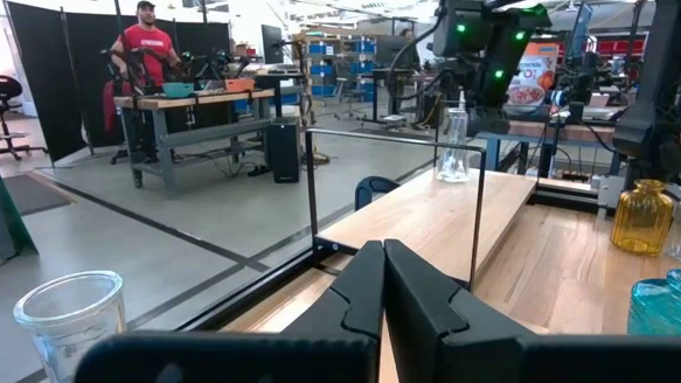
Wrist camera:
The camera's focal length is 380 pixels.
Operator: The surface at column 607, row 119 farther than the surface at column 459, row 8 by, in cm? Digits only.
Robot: 111
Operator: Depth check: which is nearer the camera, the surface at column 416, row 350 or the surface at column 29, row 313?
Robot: surface at column 416, row 350
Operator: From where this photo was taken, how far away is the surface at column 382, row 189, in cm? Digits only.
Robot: 71
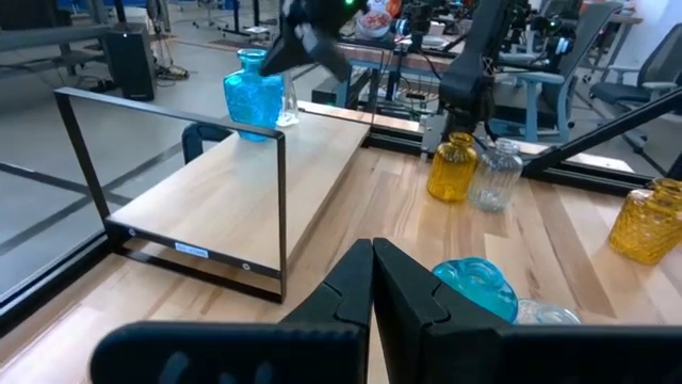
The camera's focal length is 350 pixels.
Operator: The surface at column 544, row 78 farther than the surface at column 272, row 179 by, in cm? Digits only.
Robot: 115
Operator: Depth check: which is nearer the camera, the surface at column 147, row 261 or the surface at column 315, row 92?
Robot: surface at column 147, row 261
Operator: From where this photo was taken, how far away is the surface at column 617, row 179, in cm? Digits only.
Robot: 60
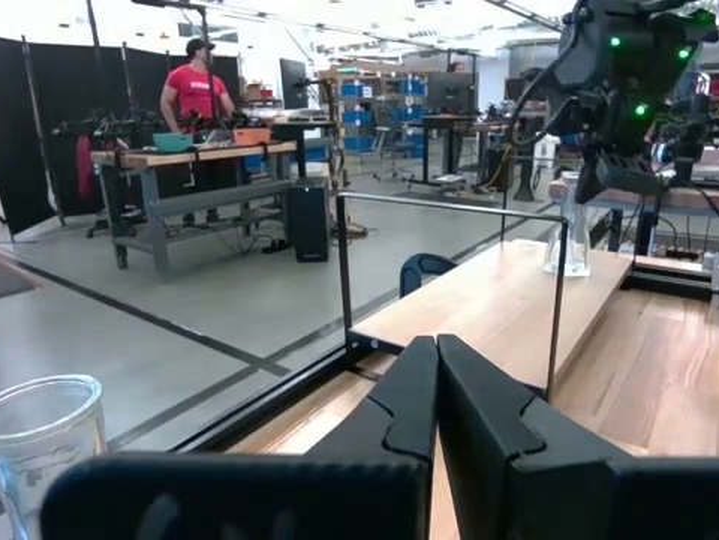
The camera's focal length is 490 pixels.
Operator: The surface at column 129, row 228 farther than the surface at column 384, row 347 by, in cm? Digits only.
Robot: 332
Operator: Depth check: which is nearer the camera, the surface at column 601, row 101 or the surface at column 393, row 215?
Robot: surface at column 601, row 101
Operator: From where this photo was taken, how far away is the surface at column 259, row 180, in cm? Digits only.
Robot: 415
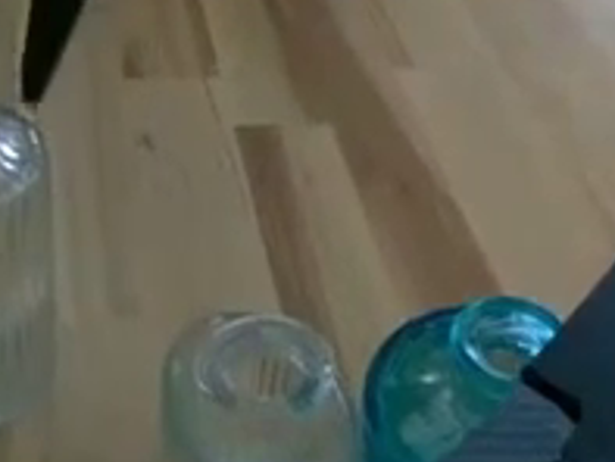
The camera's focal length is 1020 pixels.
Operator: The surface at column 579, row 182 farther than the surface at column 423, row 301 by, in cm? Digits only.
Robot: 7
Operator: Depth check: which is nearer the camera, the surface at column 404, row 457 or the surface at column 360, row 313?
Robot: surface at column 404, row 457
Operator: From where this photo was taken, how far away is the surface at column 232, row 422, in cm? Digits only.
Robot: 27
